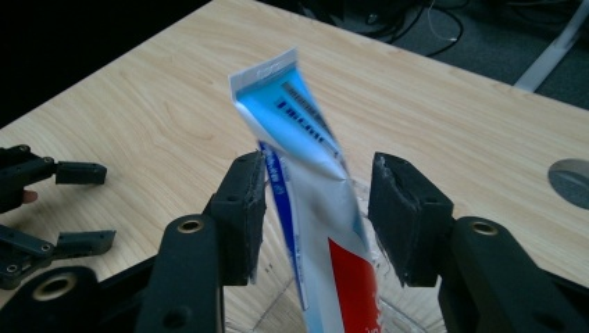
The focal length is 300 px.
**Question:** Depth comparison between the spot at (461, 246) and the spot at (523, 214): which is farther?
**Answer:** the spot at (523, 214)

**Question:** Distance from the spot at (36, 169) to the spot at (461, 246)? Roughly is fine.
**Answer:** around 328 millimeters

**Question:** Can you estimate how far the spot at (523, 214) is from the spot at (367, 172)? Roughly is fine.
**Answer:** around 123 millimeters

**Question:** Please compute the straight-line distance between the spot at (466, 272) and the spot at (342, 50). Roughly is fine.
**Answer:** around 363 millimeters

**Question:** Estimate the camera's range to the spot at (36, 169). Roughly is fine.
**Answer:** around 263 millimeters

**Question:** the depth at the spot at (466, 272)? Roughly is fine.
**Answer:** around 63 millimeters

